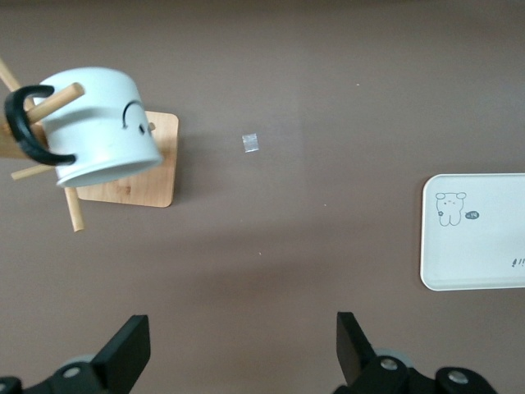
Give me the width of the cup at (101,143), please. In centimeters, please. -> about 10.5cm
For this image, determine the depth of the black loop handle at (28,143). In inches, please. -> about 9.0in
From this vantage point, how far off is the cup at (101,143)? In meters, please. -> about 0.264m
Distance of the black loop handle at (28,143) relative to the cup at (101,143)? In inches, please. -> about 2.0in
